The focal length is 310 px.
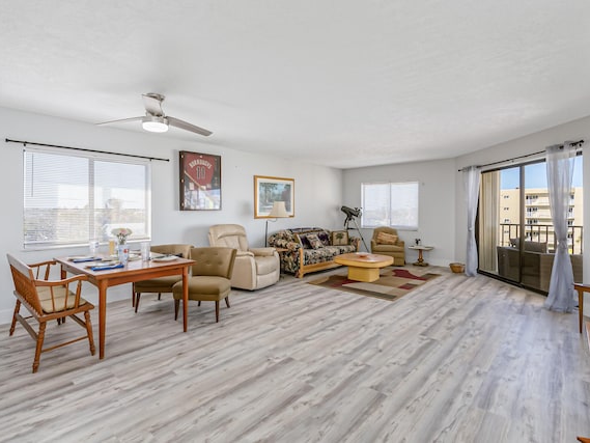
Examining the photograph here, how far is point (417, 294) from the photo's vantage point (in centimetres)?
478

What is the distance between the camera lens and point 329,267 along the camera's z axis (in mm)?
6620

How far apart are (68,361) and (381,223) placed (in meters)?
7.10

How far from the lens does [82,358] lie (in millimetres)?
2702

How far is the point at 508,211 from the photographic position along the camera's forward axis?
17.8 ft

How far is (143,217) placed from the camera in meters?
4.77

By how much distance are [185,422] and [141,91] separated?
9.62 feet

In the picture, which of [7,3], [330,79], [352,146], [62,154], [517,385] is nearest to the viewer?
[7,3]

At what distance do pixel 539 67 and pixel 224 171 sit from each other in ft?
15.3

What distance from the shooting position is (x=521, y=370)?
98.8 inches

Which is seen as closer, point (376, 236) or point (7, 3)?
point (7, 3)

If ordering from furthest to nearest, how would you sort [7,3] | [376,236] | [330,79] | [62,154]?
[376,236] → [62,154] → [330,79] → [7,3]

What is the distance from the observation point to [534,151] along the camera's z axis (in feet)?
15.6

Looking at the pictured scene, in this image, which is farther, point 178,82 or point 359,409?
point 178,82

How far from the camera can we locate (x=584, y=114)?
3877 mm

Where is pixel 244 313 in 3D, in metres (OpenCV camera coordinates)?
(-0.65, 1.17, 3.88)

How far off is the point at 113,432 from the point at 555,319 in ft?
15.0

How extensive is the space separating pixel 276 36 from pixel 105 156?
339cm

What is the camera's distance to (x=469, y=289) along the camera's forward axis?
504 cm

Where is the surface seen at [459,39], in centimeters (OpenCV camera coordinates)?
(116, -128, 217)

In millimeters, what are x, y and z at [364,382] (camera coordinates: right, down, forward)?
(527, 1223, 2339)

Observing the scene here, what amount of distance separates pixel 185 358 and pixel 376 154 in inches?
207

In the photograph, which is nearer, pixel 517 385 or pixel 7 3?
pixel 7 3
